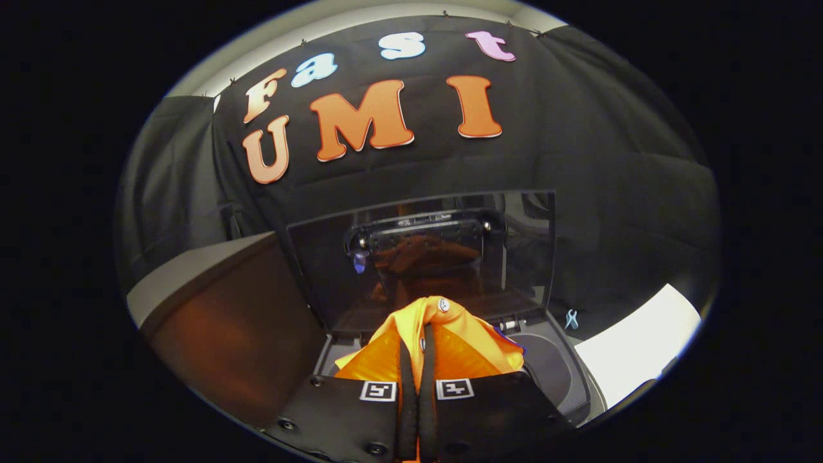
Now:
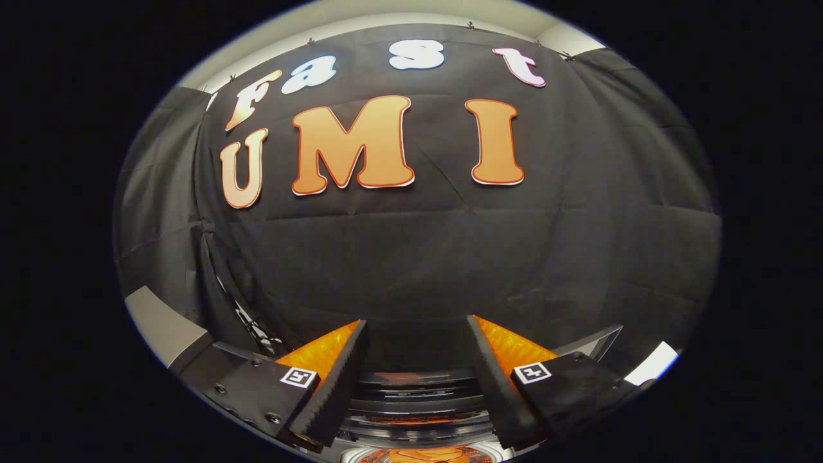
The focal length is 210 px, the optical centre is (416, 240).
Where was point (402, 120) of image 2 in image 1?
[399, 97]
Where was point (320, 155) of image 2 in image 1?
[338, 129]
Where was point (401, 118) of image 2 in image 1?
[398, 95]
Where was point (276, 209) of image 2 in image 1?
[303, 176]
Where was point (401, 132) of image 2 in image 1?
[399, 106]
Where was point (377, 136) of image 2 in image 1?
[381, 110]
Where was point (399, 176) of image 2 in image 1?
[402, 137]
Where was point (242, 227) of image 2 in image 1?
[271, 198]
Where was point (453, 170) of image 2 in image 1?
[443, 129]
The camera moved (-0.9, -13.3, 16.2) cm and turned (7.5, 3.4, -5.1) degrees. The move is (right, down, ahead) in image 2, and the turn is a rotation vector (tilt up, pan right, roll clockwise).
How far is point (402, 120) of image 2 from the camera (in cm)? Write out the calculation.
Same point in image 1: (399, 97)
Lens distortion: too large to triangulate
Depth by eye ≈ 52.3 cm
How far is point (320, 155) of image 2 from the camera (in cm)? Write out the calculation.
Same point in image 1: (338, 129)
Lens distortion: too large to triangulate
Depth by eye ≈ 55.6 cm
